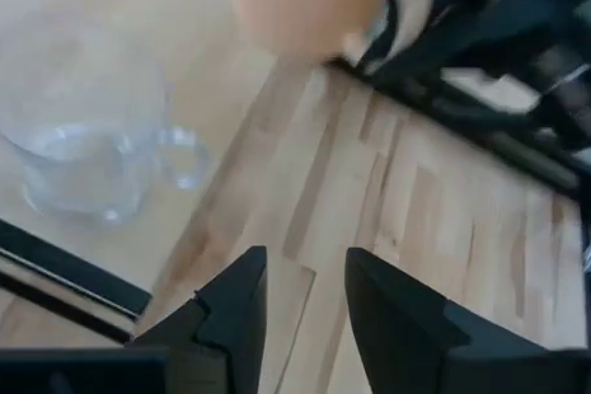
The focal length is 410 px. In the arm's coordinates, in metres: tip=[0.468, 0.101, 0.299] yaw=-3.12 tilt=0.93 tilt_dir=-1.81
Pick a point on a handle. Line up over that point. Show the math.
Handle: at (174, 136)
Spot straight below the gripper: (205, 352)
Gap right in the image ≈ -0.034 m
Gap up in the image ≈ 0.132 m
Image right, in the arm's axes = (cos(yaw), sin(yaw)) = (cos(-3.12), sin(-3.12)) = (-1.000, -0.022)
Image up, in the arm's axes = (-sin(yaw), cos(yaw)) = (0.022, -1.000)
Move = gap right × image right + gap up × image up = -0.034 × (-1.000, -0.022) + 0.132 × (0.022, -1.000) = (0.037, -0.131) m
Goal = tip + move = (0.468, 0.101) + (0.037, -0.131) = (0.505, -0.030) m
Length of the move = √(0.037² + (-0.131)²) = 0.136 m
Lined up to begin with (within 0.02 m)? 0.136 ≥ 0.02, so no
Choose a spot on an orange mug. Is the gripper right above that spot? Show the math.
Orange mug: at (308, 1)
Spot straight below the gripper: (205, 352)
Gap right in the image ≈ 0.011 m
Gap up in the image ≈ 0.135 m
Image right, in the arm's axes = (cos(yaw), sin(yaw)) = (cos(-3.12), sin(-3.12)) = (-1.000, -0.022)
Image up, in the arm's axes = (-sin(yaw), cos(yaw)) = (0.022, -1.000)
Move = gap right × image right + gap up × image up = 0.011 × (-1.000, -0.022) + 0.135 × (0.022, -1.000) = (-0.008, -0.135) m
Goal = tip + move = (0.468, 0.101) + (-0.008, -0.135) = (0.460, -0.034) m
Length of the move = √((-0.008)² + (-0.135)²) = 0.135 m
Lined up (within 0.02 m)? 0.135 ≥ 0.02, so no
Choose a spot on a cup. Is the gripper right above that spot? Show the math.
Cup: at (67, 88)
Spot straight below the gripper: (205, 352)
Gap right in the image ≈ -0.104 m
Gap up in the image ≈ 0.150 m
Image right, in the arm's axes = (cos(yaw), sin(yaw)) = (cos(-3.12), sin(-3.12)) = (-1.000, -0.022)
Image up, in the arm's axes = (-sin(yaw), cos(yaw)) = (0.022, -1.000)
Move = gap right × image right + gap up × image up = -0.104 × (-1.000, -0.022) + 0.150 × (0.022, -1.000) = (0.107, -0.148) m
Goal = tip + move = (0.468, 0.101) + (0.107, -0.148) = (0.575, -0.047) m
Length of the move = √(0.107² + (-0.148)²) = 0.183 m
Lined up (within 0.02 m)? 0.183 ≥ 0.02, so no
